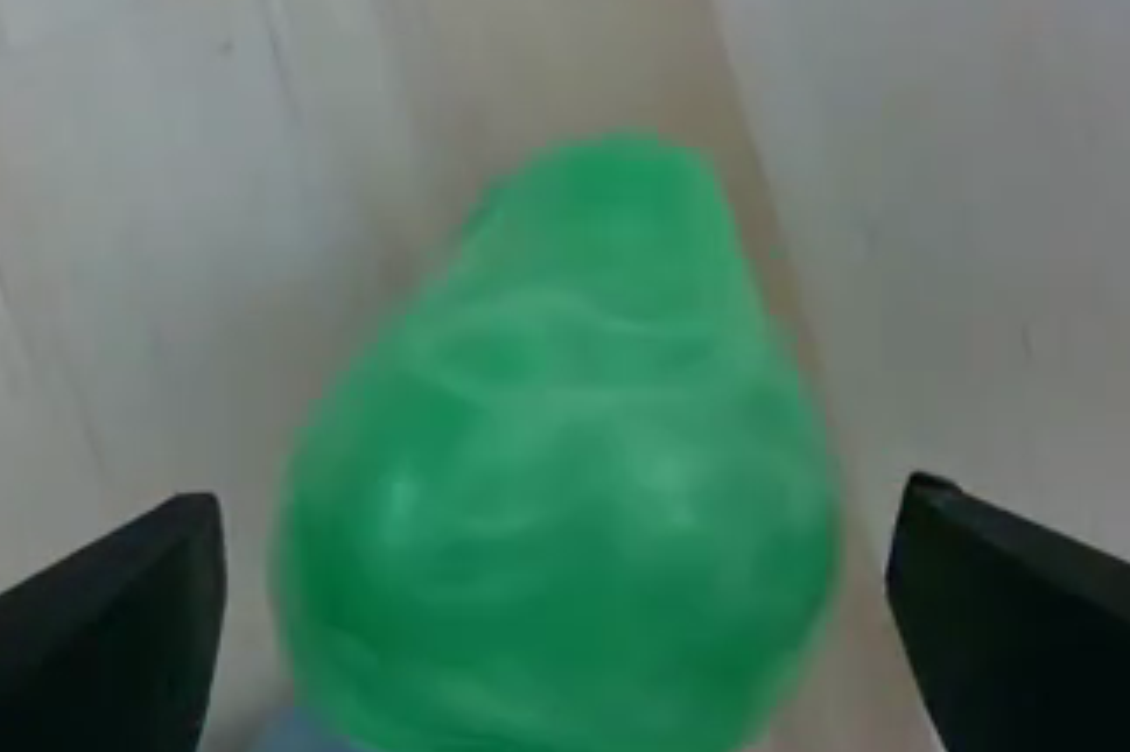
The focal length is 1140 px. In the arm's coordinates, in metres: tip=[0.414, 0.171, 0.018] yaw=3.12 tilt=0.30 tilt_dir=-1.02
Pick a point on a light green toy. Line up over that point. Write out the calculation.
Light green toy: at (554, 557)
Going straight down, the gripper lands at: (549, 539)
Offset right in the picture ≈ 0.002 m
Offset up in the picture ≈ 0.005 m
Picture right, in the arm's axes = (cos(yaw), sin(yaw)) = (cos(3.12), sin(3.12)) = (-1.000, 0.022)
Picture up, in the arm's axes = (-sin(yaw), cos(yaw)) = (-0.022, -1.000)
Move = offset right × picture right + offset up × picture up = 0.002 × (-1.000, 0.022) + 0.005 × (-0.022, -1.000) = (-0.002, -0.005) m
Target = tip + move = (0.414, 0.171) + (-0.002, -0.005) = (0.412, 0.166) m
Distance to move = √((-0.002)² + (-0.005)²) = 0.005 m
Already lined up (within 0.02 m)? 0.005 < 0.02, so yes
